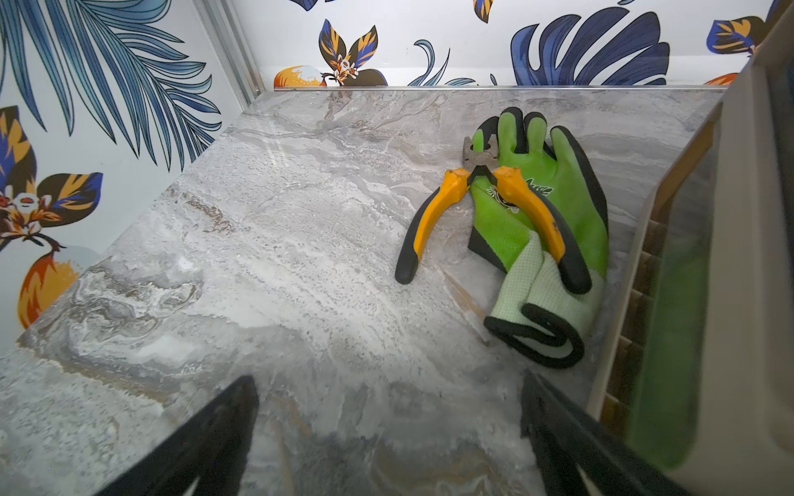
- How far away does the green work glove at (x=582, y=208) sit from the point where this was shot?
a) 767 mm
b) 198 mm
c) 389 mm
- b) 198 mm
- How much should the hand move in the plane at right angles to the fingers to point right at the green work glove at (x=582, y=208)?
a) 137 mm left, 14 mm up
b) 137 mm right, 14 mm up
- b) 137 mm right, 14 mm up
